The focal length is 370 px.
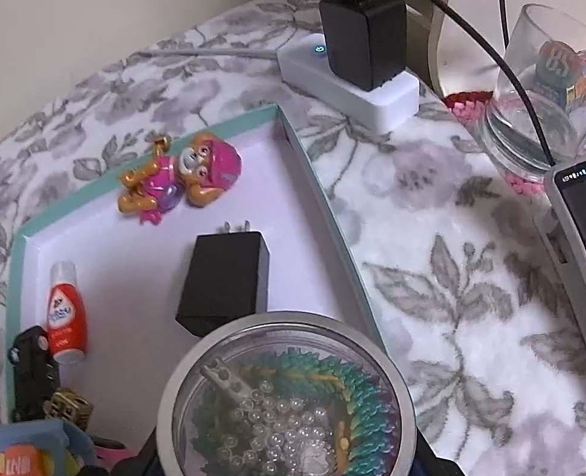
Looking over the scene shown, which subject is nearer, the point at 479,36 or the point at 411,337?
the point at 479,36

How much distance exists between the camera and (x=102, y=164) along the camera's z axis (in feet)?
0.993

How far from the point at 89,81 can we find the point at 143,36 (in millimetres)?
93

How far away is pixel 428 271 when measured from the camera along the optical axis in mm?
199

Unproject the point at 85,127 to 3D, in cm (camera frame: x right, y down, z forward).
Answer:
(-21.8, -13.2, 34.4)

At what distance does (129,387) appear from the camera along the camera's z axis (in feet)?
0.622

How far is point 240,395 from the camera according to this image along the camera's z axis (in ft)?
0.307

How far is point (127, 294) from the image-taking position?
0.222 meters

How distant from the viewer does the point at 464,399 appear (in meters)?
0.160

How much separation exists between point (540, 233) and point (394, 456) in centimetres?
19.0

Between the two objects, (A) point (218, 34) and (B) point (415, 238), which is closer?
(B) point (415, 238)

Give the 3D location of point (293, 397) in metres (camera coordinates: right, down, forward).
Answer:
(0.000, 0.043, 0.094)

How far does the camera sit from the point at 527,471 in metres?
0.133

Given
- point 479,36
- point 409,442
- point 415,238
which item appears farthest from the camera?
point 415,238

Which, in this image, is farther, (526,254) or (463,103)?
(463,103)

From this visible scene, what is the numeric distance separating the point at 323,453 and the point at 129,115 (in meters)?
0.354

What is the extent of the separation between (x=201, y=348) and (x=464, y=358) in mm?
140

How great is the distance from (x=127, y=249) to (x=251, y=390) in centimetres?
18.2

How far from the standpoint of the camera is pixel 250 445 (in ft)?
0.275

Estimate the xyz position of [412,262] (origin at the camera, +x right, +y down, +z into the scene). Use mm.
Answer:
(68, 12, 203)

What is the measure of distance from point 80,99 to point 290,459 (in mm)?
466

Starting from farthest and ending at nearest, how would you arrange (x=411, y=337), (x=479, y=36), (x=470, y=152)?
(x=470, y=152) > (x=411, y=337) > (x=479, y=36)

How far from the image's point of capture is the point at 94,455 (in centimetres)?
11.2
